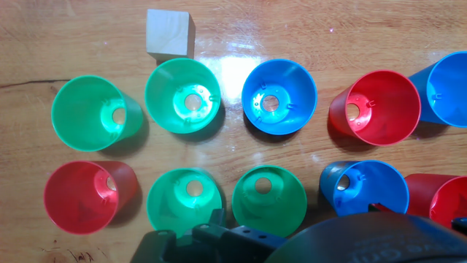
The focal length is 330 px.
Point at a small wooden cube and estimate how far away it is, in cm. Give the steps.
Pixel: (171, 29)
Endpoints: (146, 35), (195, 35)
Apparent size = 195 − 146 = 49 px
Physical size ≈ 5.9 cm
Depth = focal length × physical size / apparent size = 330 × 5.9 / 49 = 39.7 cm
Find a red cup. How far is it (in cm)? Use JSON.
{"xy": [91, 187], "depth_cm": 41.4}
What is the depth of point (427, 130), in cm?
42.6
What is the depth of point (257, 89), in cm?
41.7
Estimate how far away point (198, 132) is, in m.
0.43
